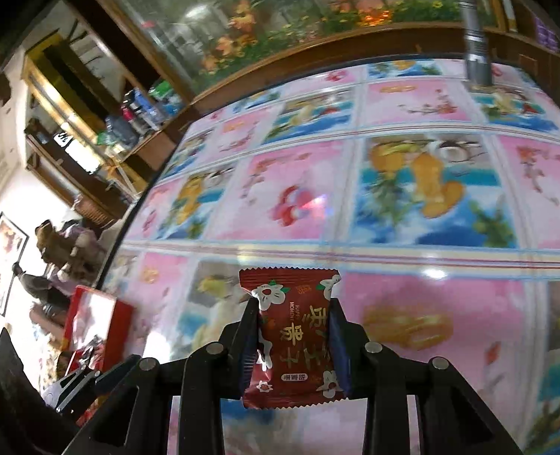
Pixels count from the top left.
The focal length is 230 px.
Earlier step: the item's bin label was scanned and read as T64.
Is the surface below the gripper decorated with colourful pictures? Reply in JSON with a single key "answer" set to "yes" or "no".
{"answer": "yes"}
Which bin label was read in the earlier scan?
The bin label was read as T64.
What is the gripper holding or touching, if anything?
a dark red packet
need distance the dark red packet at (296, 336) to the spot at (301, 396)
3.1 cm
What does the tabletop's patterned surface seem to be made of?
glossy ceramic tile
